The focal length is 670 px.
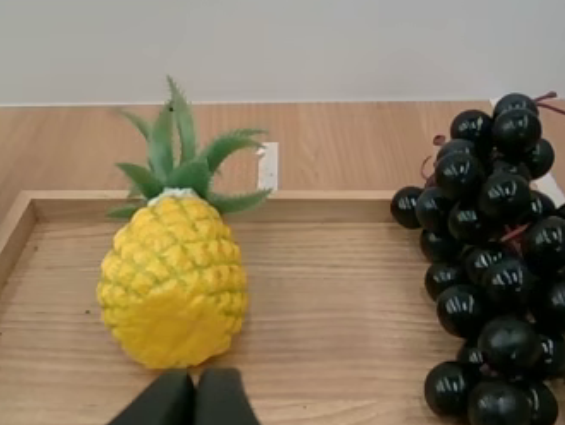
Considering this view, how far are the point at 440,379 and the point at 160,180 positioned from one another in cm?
14.6

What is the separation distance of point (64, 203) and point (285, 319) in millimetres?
137

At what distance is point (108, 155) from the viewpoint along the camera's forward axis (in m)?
0.428

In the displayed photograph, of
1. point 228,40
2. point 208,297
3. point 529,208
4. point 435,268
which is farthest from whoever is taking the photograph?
point 228,40

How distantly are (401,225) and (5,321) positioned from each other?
7.75 inches

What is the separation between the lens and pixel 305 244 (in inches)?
13.20

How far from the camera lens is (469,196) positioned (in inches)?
10.92

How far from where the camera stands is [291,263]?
32.4 centimetres

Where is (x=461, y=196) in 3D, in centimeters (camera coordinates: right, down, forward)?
(7.4, -0.7, 27.7)

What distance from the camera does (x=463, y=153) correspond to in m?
0.281

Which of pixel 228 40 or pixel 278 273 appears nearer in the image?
pixel 278 273

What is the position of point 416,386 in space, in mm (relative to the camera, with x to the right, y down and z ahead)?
(53, 69, 263)

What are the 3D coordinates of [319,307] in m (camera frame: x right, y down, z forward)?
(0.016, 0.043, 0.300)

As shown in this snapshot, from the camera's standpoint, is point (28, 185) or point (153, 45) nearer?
point (28, 185)

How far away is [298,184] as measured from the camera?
1.300 ft

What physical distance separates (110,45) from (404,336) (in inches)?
11.74

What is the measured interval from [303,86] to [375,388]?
26.9 centimetres

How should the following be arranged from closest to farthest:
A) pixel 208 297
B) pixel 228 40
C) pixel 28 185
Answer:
1. pixel 208 297
2. pixel 28 185
3. pixel 228 40

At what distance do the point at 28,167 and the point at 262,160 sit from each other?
0.487ft

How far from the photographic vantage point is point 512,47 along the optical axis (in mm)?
459

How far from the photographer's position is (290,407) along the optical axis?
0.256 metres

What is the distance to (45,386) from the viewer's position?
26.4 cm

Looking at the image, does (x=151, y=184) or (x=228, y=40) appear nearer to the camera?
(x=151, y=184)
